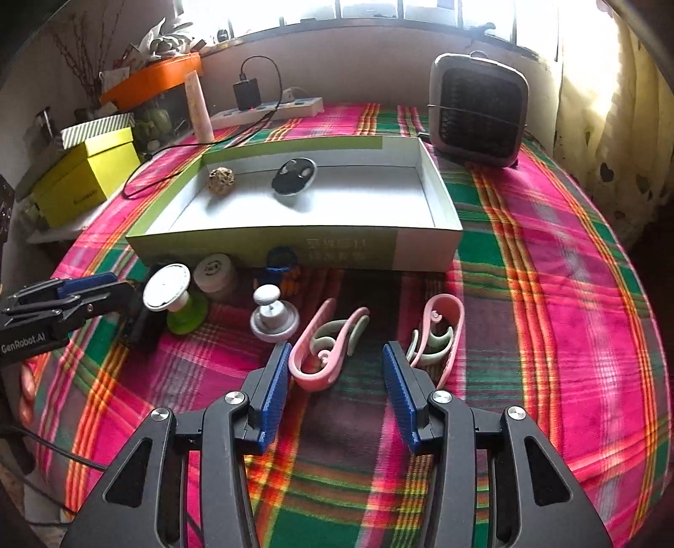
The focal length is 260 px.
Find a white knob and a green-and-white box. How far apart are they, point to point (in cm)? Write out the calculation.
White knob: at (268, 294), depth ≈ 11.9 cm
Green-and-white box: at (378, 206), depth ≈ 20.3 cm
Gap across the image ≈ 9.5 cm
Depth gap = 20.3 - 11.9 = 8.4 cm
Straight-line distance = √(gap across the image² + depth gap²) = √(9.5² + 8.4²) = 12.7 cm
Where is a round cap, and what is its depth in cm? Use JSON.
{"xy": [167, 286], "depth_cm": 12.7}
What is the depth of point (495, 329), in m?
0.13
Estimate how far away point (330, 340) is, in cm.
12.3
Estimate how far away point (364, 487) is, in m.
0.09
